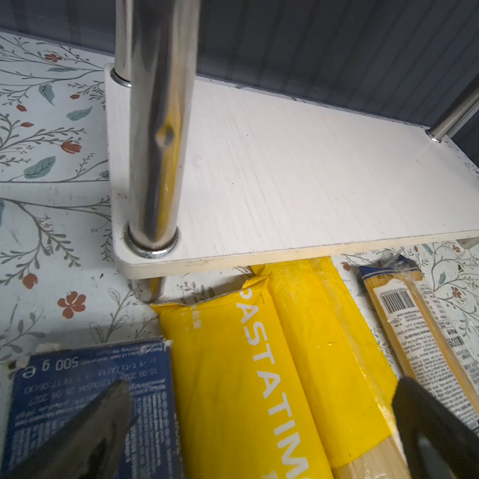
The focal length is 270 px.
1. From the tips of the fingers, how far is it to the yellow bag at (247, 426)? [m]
0.077 m
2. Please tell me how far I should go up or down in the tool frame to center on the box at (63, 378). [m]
down 0.028 m
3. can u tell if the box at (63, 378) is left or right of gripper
left
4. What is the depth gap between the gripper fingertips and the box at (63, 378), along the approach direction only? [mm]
26 mm
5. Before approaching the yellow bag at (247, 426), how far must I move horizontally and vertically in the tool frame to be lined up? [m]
left 0.008 m / down 0.071 m
